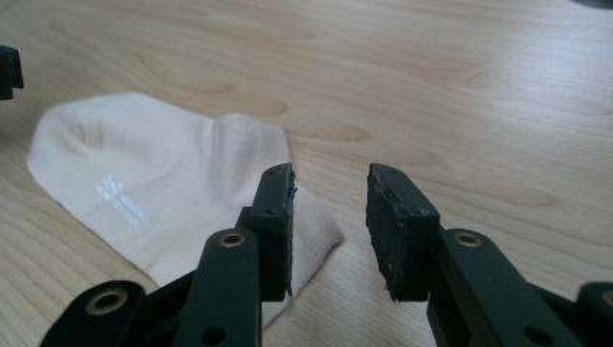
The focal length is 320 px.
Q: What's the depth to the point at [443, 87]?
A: ~16.9 cm
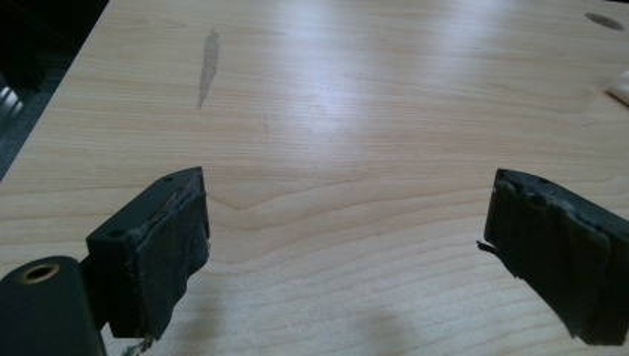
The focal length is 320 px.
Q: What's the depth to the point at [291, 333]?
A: ~10.7 cm
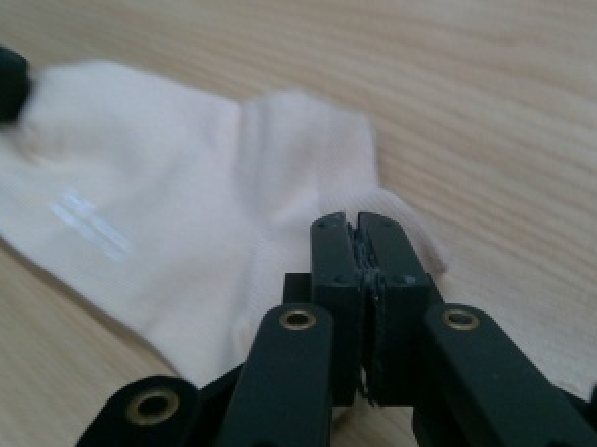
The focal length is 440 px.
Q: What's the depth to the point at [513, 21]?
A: ~16.8 cm
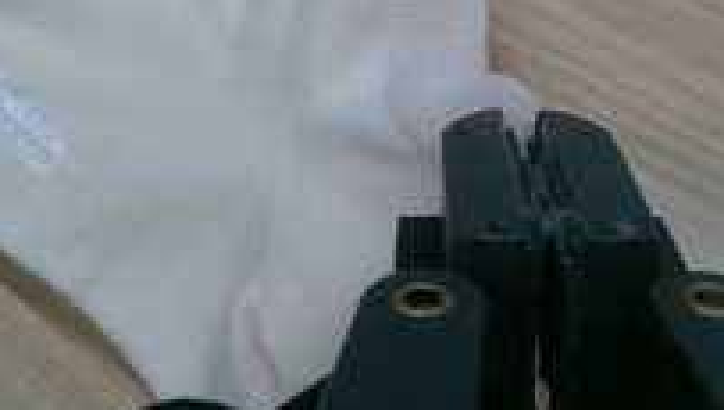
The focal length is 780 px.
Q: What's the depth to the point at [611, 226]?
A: ~7.6 cm
